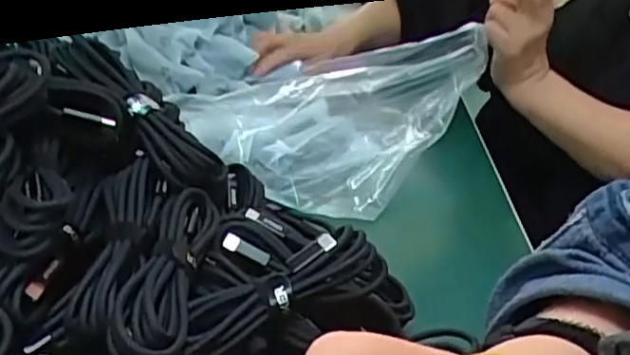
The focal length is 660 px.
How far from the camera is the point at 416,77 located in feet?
2.161

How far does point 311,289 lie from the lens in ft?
1.009

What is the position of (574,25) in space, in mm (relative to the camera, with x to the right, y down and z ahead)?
(283, -166, 714)

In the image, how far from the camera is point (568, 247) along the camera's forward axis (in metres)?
0.310

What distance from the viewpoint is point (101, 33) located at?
85.4 cm

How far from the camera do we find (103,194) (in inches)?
13.26

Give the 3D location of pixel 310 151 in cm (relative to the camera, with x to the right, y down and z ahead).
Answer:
(-0.4, -2.3, 57.2)

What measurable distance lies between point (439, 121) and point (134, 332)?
426mm

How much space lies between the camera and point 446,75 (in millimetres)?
670

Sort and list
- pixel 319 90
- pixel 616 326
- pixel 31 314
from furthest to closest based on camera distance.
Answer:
pixel 319 90
pixel 31 314
pixel 616 326

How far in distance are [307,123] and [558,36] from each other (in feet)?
0.997

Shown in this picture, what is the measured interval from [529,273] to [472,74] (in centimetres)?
38.4

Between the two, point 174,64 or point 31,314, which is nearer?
point 31,314

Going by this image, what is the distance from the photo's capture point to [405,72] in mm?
661

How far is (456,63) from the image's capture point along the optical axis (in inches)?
26.57

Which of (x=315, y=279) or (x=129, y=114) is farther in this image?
(x=129, y=114)

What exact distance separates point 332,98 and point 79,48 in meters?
0.315

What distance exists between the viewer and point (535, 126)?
721 mm

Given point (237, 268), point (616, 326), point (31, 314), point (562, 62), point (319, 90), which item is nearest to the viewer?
point (616, 326)

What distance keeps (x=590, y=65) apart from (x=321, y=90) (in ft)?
1.011

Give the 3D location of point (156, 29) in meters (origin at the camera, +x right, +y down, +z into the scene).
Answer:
(-0.194, -0.180, 0.801)

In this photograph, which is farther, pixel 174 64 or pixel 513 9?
pixel 174 64

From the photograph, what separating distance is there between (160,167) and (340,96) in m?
0.326
